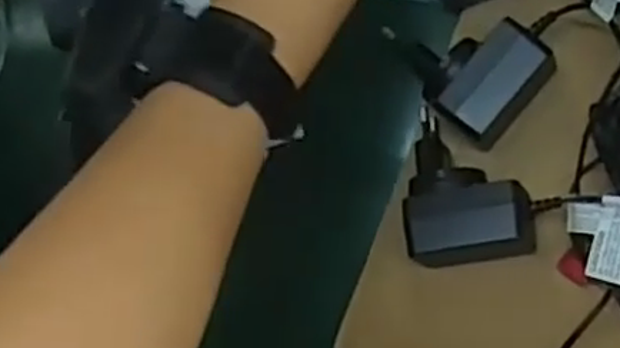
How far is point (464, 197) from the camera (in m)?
0.445
